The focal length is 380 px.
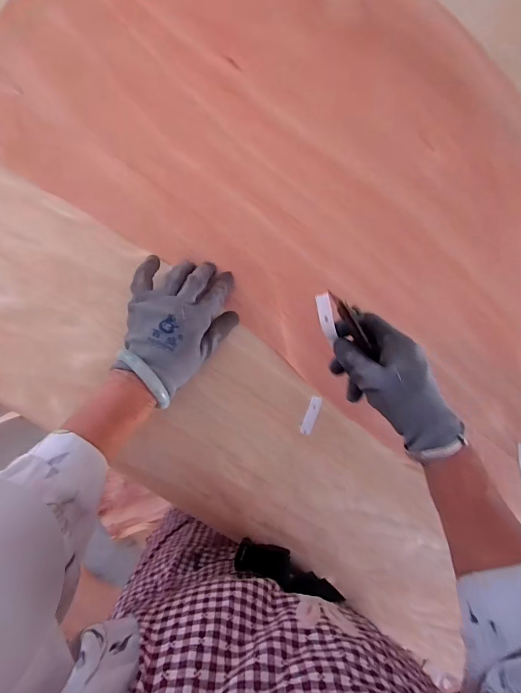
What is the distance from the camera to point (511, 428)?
484mm

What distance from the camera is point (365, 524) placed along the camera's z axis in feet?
1.481

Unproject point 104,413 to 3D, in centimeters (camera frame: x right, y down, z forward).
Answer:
(-14.3, 6.2, 34.3)

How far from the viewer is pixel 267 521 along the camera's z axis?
1.452 feet

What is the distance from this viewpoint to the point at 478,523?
29.6 cm

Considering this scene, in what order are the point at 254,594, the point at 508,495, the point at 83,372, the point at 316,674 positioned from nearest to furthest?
the point at 316,674 < the point at 254,594 < the point at 83,372 < the point at 508,495

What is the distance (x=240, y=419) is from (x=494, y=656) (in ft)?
0.967

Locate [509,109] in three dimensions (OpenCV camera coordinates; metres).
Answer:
(0.307, -0.292, 0.470)

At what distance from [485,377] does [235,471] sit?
0.341 meters

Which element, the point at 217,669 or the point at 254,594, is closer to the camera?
the point at 217,669

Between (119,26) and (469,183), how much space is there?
44.6 cm

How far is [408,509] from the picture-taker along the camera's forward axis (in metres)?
0.452

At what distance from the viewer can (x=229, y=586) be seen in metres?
0.304

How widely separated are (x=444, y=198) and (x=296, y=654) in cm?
49.3

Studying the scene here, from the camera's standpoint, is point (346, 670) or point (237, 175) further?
point (237, 175)

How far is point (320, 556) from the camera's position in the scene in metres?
0.450

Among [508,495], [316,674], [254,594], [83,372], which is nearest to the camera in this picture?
[316,674]

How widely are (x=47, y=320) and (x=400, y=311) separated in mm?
421

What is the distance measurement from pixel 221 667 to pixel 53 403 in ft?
1.019

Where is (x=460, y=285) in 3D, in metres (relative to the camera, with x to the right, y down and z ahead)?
(0.253, -0.077, 0.479)

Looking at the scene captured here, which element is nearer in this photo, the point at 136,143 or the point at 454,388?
the point at 136,143

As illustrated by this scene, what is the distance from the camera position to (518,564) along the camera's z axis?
0.944ft

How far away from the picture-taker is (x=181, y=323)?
38.1cm
